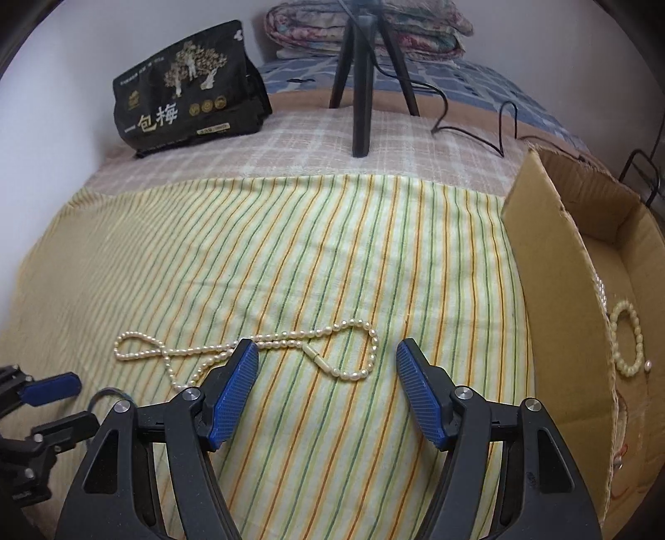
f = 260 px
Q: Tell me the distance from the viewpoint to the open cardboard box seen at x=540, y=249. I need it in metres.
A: 0.100 m.
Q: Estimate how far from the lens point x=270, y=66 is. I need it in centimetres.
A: 64.9 cm.
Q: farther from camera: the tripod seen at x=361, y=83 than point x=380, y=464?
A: Yes.
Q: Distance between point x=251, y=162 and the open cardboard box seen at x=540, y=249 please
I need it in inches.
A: 9.3 in.
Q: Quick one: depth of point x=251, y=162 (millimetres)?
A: 216 mm.
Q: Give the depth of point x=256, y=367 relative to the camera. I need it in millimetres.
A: 112 mm.
